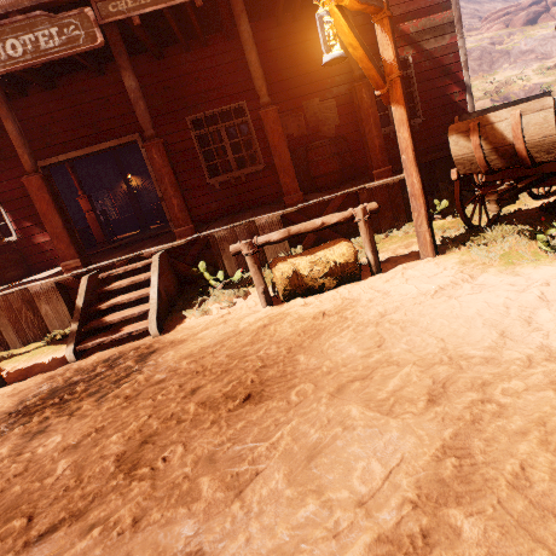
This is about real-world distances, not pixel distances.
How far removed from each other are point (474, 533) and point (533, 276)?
112 inches

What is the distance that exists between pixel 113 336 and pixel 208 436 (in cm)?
326

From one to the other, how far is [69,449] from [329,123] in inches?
327

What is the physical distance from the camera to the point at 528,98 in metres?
5.64

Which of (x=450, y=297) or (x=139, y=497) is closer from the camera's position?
(x=139, y=497)

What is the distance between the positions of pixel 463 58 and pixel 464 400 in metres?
9.52

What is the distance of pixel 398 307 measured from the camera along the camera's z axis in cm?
383

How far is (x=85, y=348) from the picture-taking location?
550 centimetres

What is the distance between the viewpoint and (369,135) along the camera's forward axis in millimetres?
6641

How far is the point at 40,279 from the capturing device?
7289 mm

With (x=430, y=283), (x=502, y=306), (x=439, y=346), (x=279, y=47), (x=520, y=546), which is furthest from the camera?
(x=279, y=47)

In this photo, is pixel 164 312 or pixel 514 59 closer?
pixel 164 312

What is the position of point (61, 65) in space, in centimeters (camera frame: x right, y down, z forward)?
(-436, -431, 835)

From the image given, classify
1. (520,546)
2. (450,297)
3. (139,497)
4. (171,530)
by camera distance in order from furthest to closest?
(450,297)
(139,497)
(171,530)
(520,546)

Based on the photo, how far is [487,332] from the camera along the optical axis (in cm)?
283

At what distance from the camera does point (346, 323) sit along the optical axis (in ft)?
12.6

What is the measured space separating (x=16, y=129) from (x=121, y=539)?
668 centimetres

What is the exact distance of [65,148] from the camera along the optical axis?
30.2 ft

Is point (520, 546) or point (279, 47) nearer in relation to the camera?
point (520, 546)

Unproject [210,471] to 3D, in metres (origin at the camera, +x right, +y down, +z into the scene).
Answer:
(-0.40, 1.19, 2.39)

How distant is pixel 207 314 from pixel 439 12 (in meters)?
8.70

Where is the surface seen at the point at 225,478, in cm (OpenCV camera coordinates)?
(-30, 118, 230)

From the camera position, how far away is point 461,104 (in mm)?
9157
